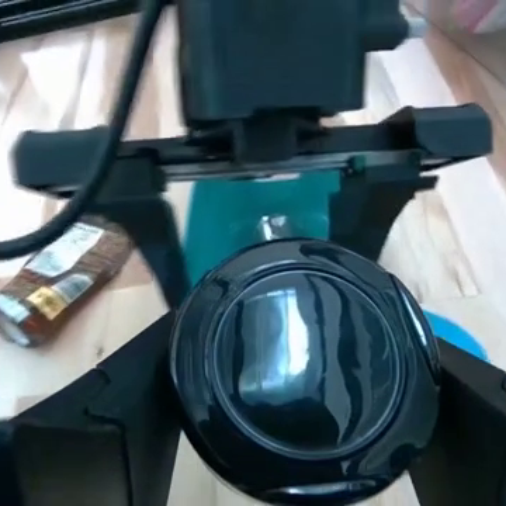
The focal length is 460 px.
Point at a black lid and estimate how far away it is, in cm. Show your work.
Location: (301, 373)
Opposite edges: (172, 371), (429, 371)
Span in the image = 429 − 172 = 257 px
Physical span ≈ 4.3 cm
Depth = focal length × physical span / span in the image = 460 × 4.3 / 257 = 7.7 cm
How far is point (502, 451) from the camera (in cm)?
6.0
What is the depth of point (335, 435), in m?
0.070
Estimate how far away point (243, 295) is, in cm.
8.0
